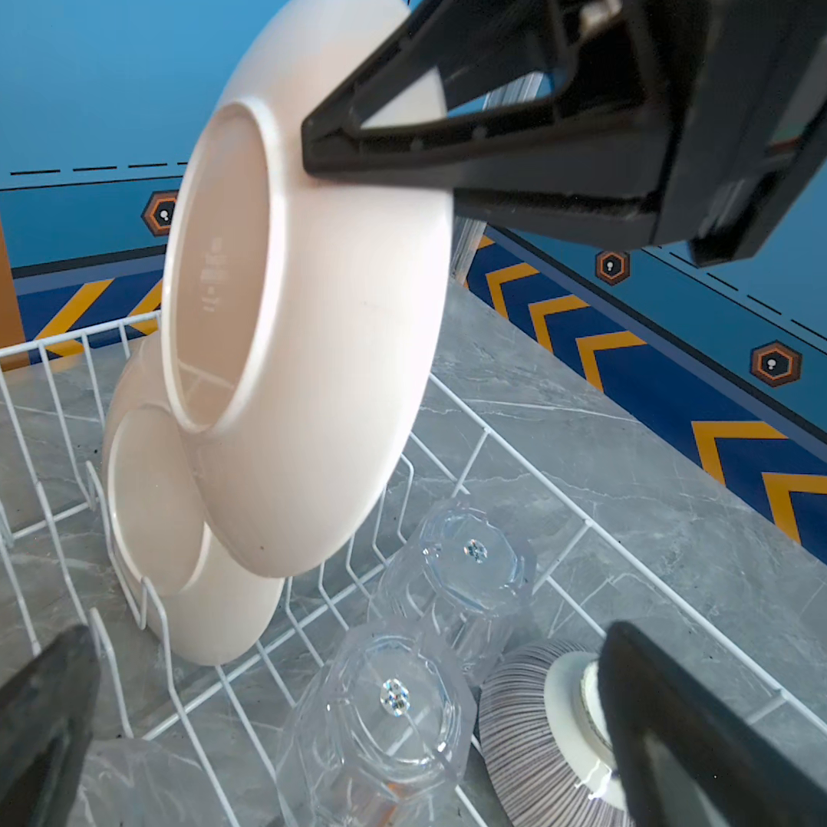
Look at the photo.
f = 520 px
The lateral correction needed for the rack @ (286, 647) is to the left.
Lining up the fingers on the white plate @ (306, 266) means moving them one centimetre left and five centimetres up.
Projected onto the approach axis, the distance from the fingertips to the white plate @ (306, 266) comes to seven centimetres.
The remaining forward travel before the fingers are even with the rack @ (286, 647) is sixteen centimetres.
